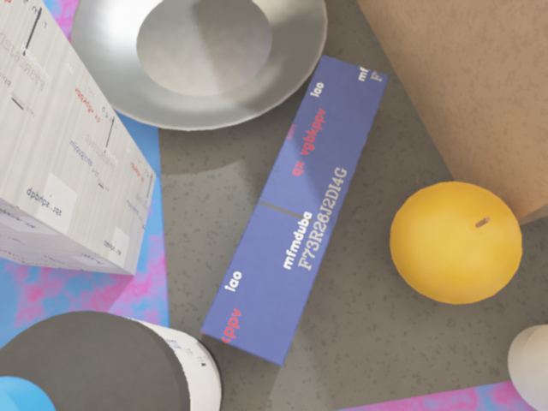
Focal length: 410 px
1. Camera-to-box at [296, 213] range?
22.8cm
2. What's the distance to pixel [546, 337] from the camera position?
21.3cm
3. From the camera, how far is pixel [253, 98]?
28.3cm
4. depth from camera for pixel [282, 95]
27.3cm
